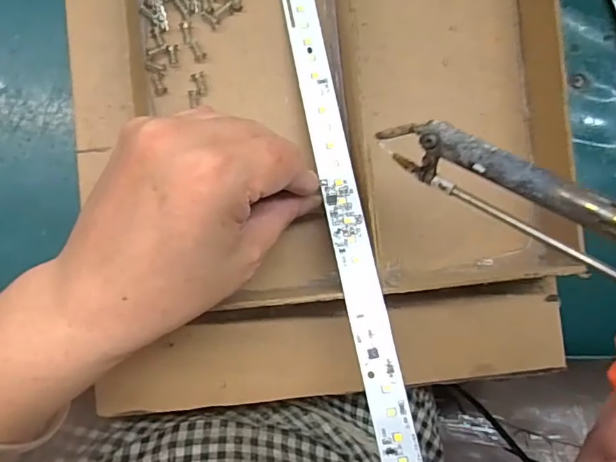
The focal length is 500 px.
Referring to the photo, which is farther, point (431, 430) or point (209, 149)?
point (431, 430)

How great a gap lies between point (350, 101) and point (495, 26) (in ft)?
0.323

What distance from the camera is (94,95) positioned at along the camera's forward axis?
26.4 centimetres

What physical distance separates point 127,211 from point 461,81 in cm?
20.7

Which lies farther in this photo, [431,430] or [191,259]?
[431,430]

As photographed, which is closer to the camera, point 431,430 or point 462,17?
point 462,17

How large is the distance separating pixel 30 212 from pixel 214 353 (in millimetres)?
122

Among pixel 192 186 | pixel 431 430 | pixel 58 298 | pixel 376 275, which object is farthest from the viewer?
pixel 431 430

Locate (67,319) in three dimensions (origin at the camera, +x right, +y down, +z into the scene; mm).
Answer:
(-92, 34, 189)

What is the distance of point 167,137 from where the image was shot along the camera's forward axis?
17.6 cm

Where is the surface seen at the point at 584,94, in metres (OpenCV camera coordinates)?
(0.163, -0.081, 0.306)

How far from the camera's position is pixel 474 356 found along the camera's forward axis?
283 mm

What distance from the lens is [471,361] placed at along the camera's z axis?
0.927 ft

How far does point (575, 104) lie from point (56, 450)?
386 millimetres

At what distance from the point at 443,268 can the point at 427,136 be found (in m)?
0.100

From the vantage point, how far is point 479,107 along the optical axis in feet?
0.970

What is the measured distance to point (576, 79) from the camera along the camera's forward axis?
30.7cm

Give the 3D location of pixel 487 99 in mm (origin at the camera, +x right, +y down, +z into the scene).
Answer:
(103, -76, 296)

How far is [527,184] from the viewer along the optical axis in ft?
0.607

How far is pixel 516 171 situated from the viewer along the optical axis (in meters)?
0.188

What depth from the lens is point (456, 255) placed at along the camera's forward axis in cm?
28.3

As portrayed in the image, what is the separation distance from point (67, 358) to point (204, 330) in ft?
0.282

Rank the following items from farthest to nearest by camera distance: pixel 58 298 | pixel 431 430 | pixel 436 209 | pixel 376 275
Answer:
pixel 431 430 > pixel 436 209 > pixel 376 275 > pixel 58 298
